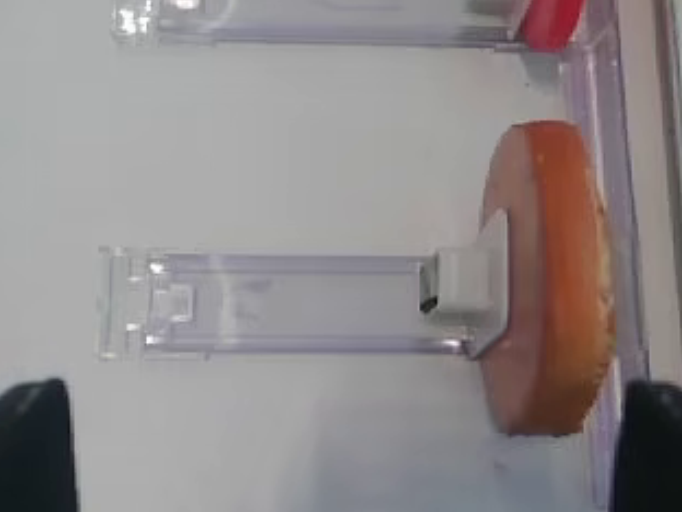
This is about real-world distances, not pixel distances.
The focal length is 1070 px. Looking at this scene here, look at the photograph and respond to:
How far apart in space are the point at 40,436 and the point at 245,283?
262mm

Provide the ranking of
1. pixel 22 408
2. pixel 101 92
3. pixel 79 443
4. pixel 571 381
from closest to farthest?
pixel 22 408 < pixel 571 381 < pixel 79 443 < pixel 101 92

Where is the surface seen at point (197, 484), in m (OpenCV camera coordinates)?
(-0.046, 0.073, 0.351)

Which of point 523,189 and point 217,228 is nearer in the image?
point 523,189

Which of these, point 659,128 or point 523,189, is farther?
point 659,128

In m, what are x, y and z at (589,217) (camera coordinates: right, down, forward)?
(0.065, -0.010, 0.281)

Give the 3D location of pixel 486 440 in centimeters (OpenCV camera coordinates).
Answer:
(4.8, 6.1, 36.2)

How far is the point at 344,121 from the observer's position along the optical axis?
383mm

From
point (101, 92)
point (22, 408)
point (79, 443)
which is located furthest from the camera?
point (101, 92)

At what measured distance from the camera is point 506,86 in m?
0.391

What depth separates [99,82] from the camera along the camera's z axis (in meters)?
0.379

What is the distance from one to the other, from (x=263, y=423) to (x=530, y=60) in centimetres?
16.4

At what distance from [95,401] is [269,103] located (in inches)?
4.67

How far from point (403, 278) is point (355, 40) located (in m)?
0.091

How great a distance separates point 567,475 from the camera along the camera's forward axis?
1.187 feet

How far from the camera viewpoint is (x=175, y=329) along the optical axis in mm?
361

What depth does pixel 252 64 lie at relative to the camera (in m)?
0.385

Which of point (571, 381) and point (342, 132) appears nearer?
point (571, 381)

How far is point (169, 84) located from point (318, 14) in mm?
61

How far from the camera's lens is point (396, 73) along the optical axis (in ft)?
1.274

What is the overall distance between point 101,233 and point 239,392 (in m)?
0.072

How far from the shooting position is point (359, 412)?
36.1 centimetres

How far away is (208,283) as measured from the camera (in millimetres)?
366
